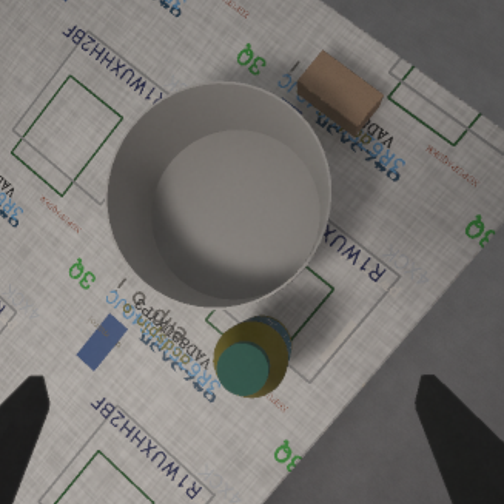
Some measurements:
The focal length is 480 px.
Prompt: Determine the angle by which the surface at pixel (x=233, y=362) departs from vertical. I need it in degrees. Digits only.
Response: 90

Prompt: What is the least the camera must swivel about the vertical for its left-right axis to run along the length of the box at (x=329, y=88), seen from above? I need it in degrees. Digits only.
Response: 40

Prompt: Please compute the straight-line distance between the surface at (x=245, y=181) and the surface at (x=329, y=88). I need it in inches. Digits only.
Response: 4

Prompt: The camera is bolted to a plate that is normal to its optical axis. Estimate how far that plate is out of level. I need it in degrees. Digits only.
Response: 8

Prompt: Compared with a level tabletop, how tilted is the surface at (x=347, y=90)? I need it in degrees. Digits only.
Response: 0

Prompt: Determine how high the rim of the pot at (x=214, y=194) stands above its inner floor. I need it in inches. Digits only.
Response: 3

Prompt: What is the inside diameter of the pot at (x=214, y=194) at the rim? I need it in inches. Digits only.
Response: 6

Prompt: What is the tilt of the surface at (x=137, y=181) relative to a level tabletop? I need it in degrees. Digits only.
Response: 87

